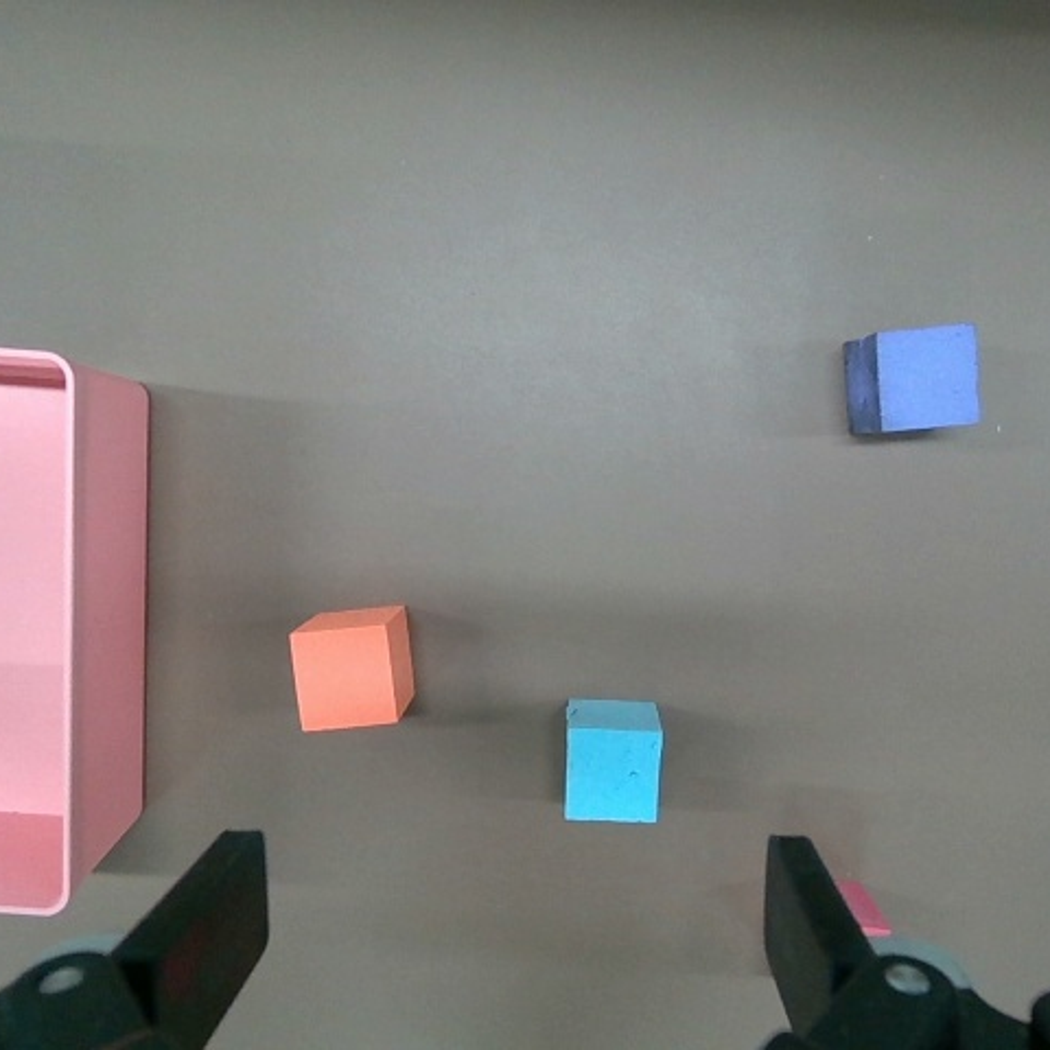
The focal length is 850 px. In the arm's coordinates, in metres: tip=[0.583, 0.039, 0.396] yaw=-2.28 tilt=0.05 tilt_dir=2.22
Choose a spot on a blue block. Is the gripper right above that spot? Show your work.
Blue block: pixel (613, 733)
Going straight down, the gripper lands at: (564, 546)
Offset right in the image ~ 0.029 m
Offset up in the image ~ -0.107 m
Image right, in the arm's axes = (cos(yaw), sin(yaw)) = (cos(-2.28), sin(-2.28)) = (-0.651, -0.759)
Image up, in the arm's axes = (-sin(yaw), cos(yaw)) = (0.759, -0.651)
Move = offset right * image right + offset up * image up = 0.029 * (-0.651, -0.759) + (-0.107) * (0.759, -0.651) = (-0.100, 0.048) m
Goal = tip + move = (0.583, 0.039) + (-0.100, 0.048) = (0.483, 0.087) m
Distance to move = sqrt((-0.100)**2 + 0.048**2) = 0.111 m
Lined up (within 0.02 m)? 0.111 >= 0.02, so no
